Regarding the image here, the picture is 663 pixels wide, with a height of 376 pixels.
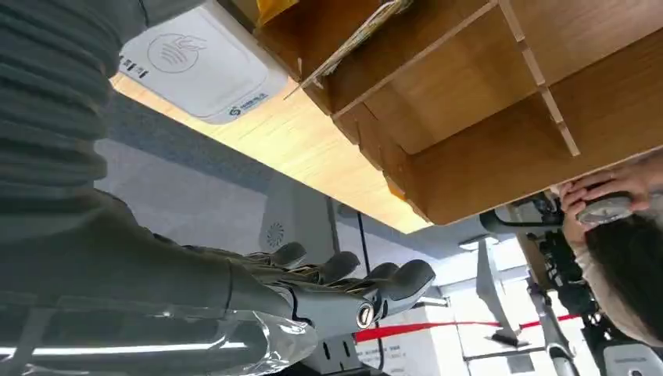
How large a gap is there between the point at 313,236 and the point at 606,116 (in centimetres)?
108.1

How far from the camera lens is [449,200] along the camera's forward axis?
0.236m

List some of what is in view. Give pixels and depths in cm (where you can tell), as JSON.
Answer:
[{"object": "box", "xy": [470, 117], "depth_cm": 23.7}, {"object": "thin card", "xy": [355, 37]}]

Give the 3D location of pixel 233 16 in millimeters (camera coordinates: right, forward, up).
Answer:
(-63, 213, 110)

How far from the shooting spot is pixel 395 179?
8.88 inches

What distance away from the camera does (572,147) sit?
0.183 metres

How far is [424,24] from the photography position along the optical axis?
0.544 ft

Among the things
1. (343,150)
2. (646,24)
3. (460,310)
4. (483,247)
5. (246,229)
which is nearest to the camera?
(646,24)

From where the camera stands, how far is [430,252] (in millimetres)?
3657

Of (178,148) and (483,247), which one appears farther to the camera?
(483,247)

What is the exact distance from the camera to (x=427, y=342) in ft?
15.631

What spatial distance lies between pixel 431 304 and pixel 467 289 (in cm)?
70.8

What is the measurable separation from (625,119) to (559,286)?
1838 millimetres

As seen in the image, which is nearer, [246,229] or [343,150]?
[343,150]

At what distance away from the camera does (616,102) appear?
192 mm

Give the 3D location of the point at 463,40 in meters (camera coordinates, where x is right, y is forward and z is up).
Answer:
(0.078, 0.199, 0.089)

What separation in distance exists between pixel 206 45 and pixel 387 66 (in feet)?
0.388

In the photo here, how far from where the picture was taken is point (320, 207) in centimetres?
133.2
